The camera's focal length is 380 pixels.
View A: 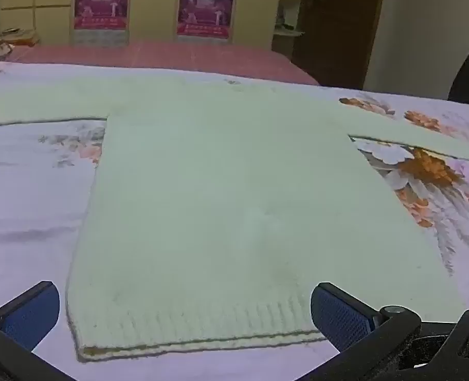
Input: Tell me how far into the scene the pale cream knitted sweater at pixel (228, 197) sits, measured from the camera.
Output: Somewhere near 0.410 m.
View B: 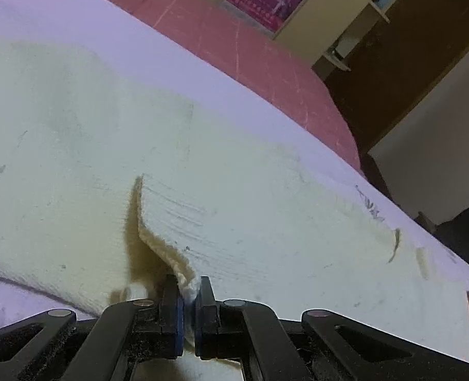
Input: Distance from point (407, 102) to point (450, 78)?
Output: They're about 0.504 m apart.
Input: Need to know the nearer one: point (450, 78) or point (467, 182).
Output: Point (467, 182), by the look of it.
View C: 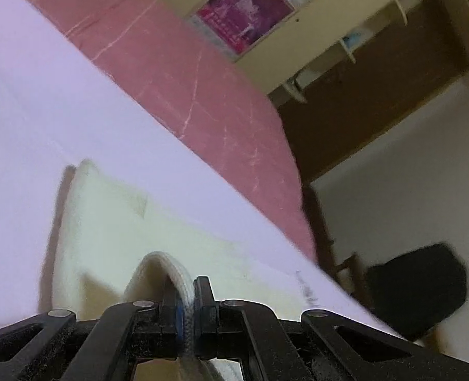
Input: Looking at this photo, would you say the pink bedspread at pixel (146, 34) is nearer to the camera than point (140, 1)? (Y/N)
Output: Y
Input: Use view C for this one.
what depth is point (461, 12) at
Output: Depth: 2.393 m.
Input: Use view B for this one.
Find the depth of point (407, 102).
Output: It's roughly 3.257 m from the lens.
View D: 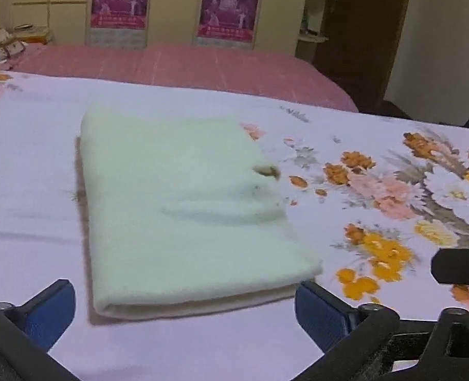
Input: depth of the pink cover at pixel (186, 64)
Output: Roughly 1.813 m.
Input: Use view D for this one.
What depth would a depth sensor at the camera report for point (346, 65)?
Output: Its depth is about 3.372 m.
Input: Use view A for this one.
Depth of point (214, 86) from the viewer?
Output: Looks like 0.709 m.
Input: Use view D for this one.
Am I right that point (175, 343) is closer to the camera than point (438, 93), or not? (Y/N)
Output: Y
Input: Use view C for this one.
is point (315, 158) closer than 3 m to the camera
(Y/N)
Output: N
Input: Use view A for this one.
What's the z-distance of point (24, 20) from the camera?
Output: Depth: 2.316 m.
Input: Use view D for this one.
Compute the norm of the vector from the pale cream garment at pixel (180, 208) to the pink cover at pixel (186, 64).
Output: Estimated: 1.608 m.
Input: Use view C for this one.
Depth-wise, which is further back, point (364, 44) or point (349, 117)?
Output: Point (349, 117), by depth.
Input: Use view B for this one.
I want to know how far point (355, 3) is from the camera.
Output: Depth: 2.214 m.
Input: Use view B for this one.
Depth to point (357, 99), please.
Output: Somewhere near 3.216 m.
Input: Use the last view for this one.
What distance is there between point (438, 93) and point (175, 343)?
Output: Just about 3.451 m.
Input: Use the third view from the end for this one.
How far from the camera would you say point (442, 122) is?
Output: 3.022 m.
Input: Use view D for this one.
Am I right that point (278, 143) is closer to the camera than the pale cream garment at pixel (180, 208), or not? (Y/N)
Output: N
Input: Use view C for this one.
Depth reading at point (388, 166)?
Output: Around 3.279 m.
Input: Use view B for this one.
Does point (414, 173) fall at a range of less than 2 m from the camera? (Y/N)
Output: N
